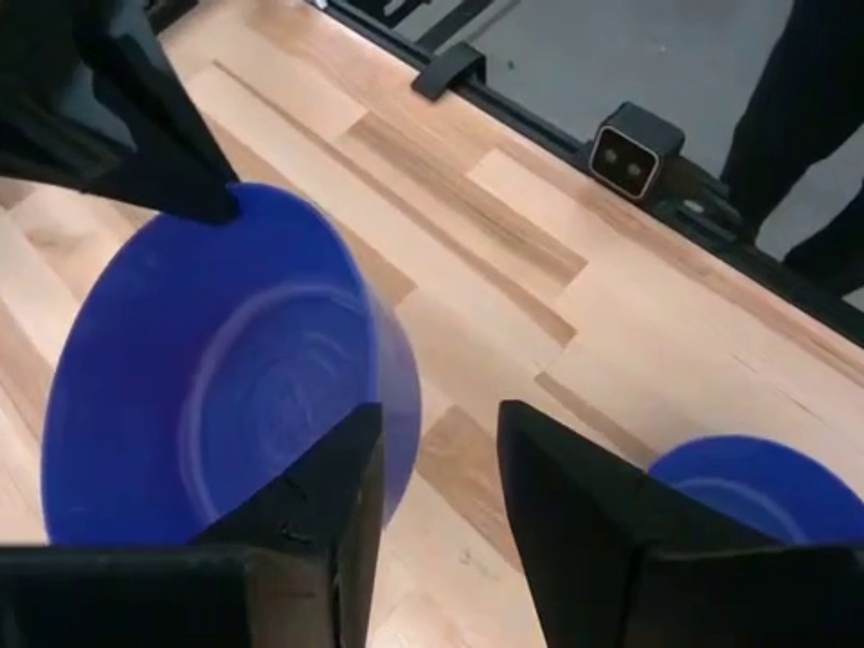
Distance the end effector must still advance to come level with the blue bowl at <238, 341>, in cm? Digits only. 8.8
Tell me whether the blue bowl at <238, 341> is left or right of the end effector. left
